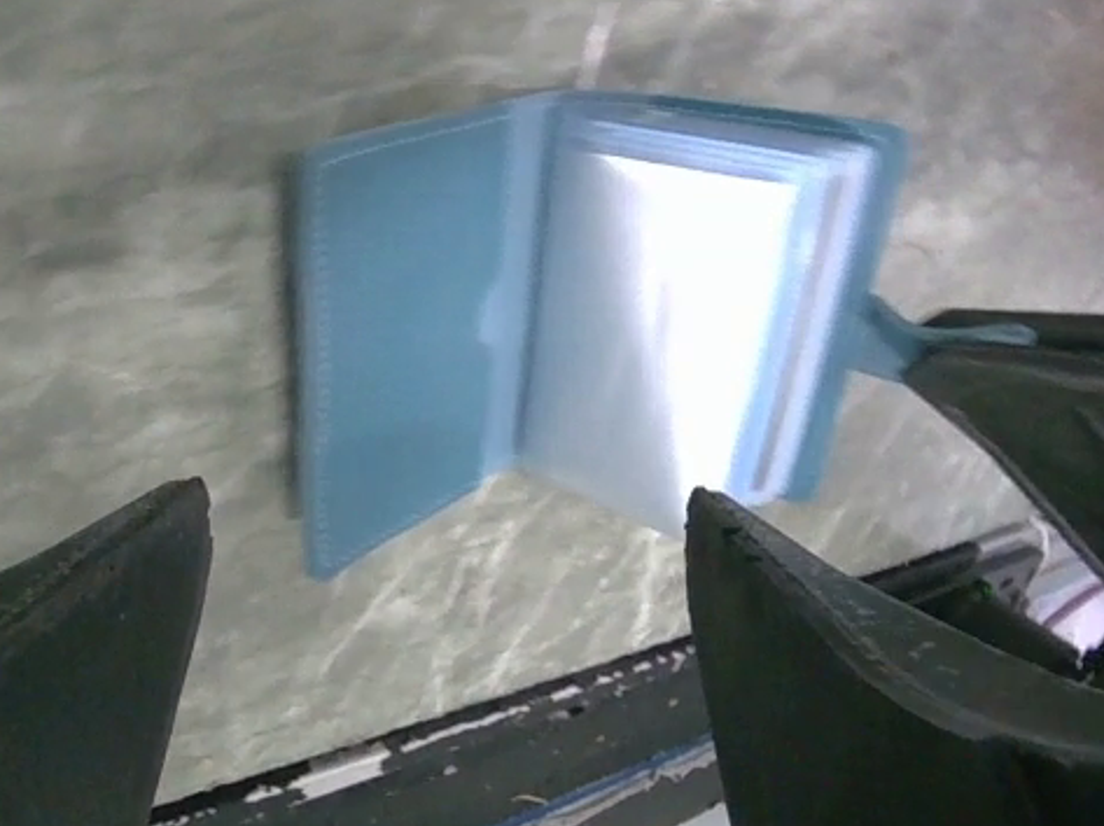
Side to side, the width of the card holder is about 133 mm.
